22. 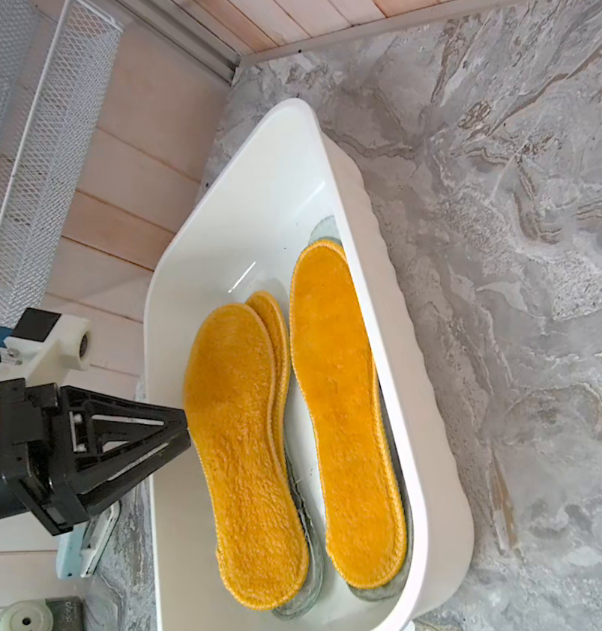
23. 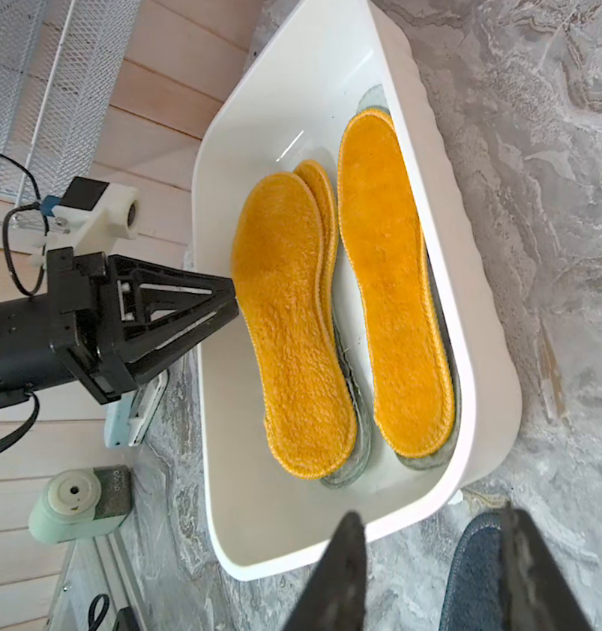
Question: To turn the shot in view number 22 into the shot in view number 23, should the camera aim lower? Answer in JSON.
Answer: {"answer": "yes"}

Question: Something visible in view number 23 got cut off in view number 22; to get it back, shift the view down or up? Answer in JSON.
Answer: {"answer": "down"}

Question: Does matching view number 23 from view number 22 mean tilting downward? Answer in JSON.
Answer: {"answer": "yes"}

